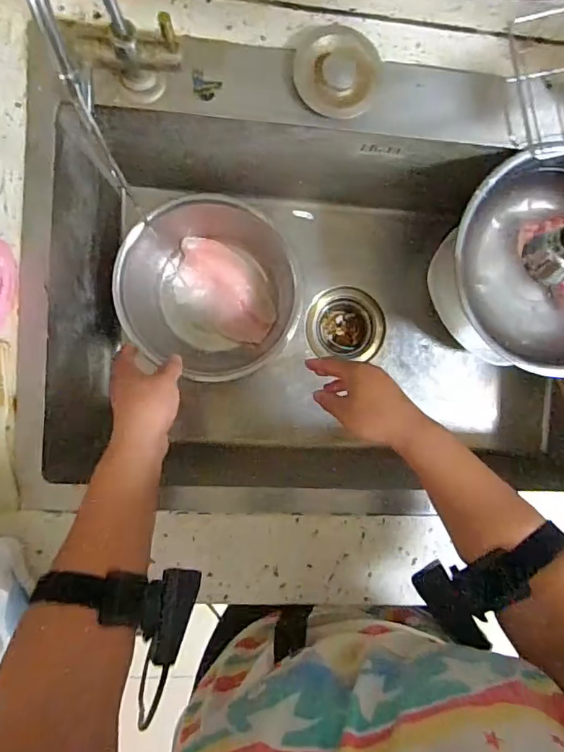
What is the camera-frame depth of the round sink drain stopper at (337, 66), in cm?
47.9
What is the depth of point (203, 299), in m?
0.569
